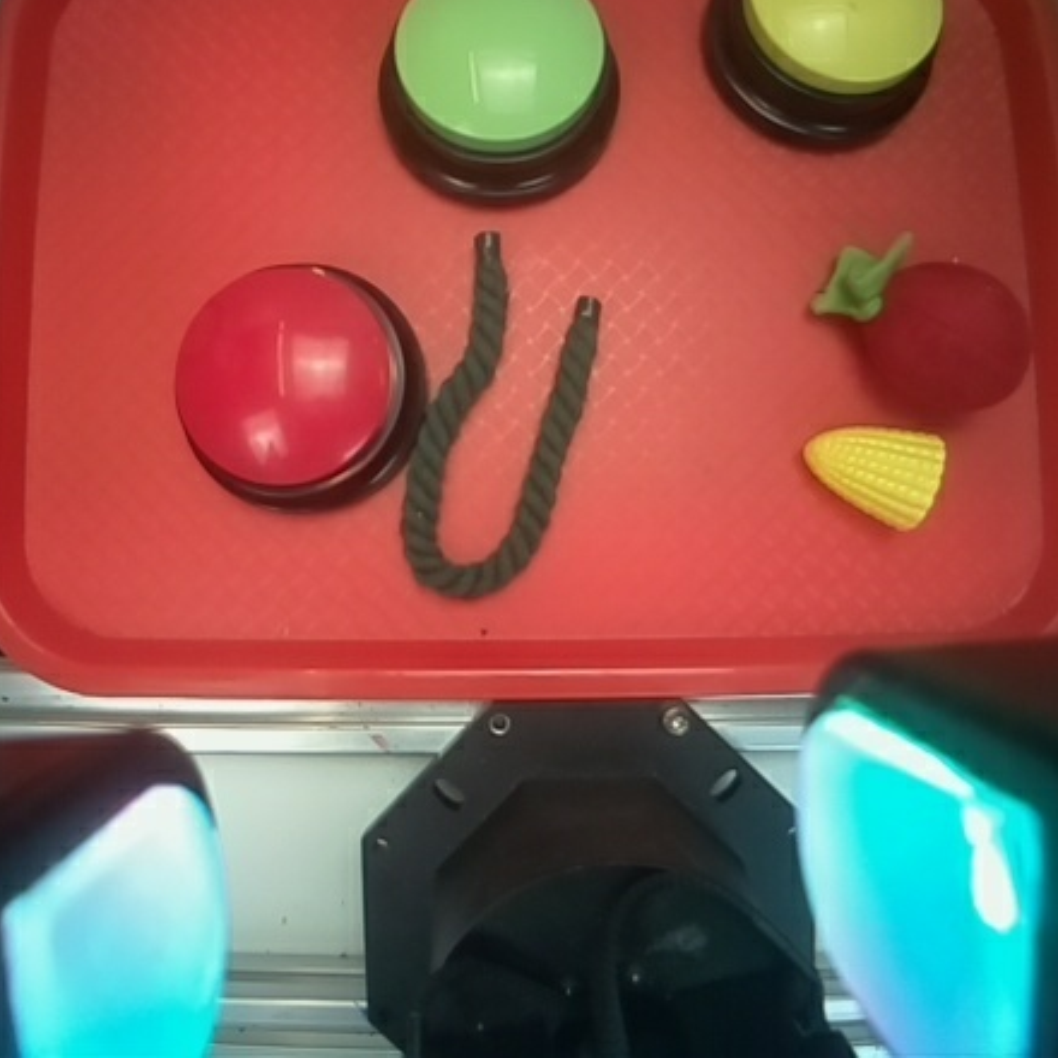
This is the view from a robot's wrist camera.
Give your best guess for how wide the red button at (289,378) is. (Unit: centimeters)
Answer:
8.0 centimeters.
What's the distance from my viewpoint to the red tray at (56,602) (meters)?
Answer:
0.280 meters.
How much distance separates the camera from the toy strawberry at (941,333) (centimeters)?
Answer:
25.9 centimeters.
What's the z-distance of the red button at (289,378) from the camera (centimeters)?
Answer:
25.2 centimeters.
